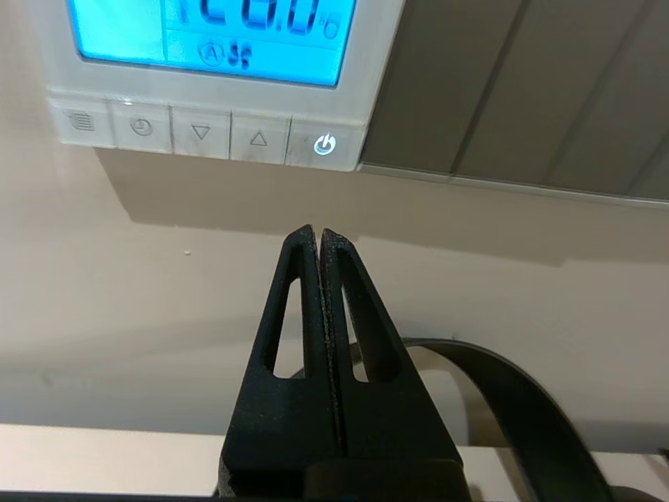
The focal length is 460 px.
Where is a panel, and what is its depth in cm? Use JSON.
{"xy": [378, 69], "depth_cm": 11.2}
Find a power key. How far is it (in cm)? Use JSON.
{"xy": [325, 143], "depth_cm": 12.6}
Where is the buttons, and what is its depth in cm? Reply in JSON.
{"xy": [201, 131], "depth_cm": 12.3}
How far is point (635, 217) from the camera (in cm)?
16.9
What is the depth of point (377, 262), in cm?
18.7
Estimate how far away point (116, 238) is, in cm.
17.7
